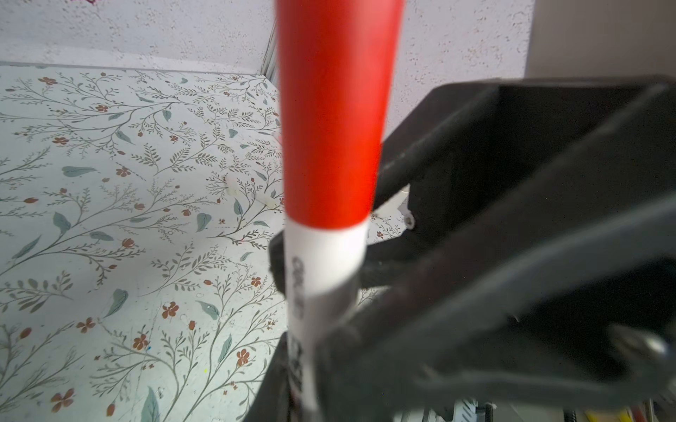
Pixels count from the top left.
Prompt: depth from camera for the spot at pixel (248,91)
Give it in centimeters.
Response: 63.4

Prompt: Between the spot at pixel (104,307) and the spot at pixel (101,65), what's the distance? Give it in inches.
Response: 17.6

